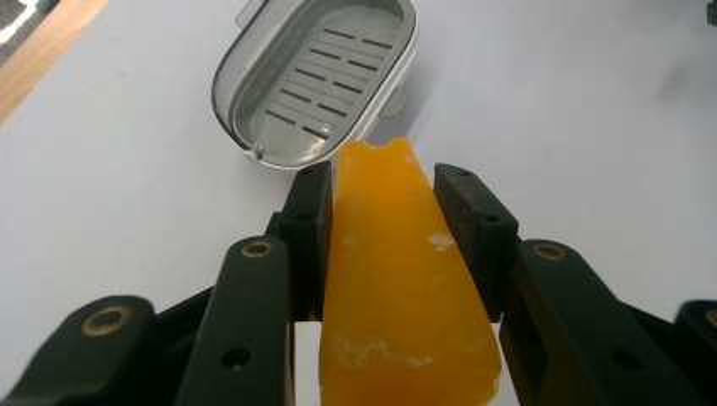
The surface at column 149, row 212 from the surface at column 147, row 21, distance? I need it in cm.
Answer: 15
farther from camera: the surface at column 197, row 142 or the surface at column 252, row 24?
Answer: surface at column 197, row 142
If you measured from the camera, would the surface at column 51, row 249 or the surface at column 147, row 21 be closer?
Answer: surface at column 51, row 249
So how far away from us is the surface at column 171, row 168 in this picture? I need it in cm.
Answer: 25
